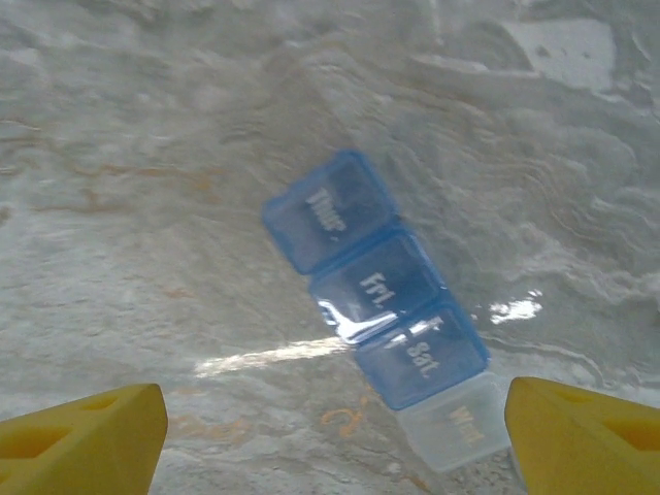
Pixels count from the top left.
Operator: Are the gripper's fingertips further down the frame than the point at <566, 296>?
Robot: Yes.
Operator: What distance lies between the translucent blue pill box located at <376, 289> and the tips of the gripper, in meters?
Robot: The gap is 0.047 meters.
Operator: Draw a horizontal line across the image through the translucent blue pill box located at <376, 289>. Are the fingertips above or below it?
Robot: The fingertips appear below the translucent blue pill box located at <376, 289> in the image.
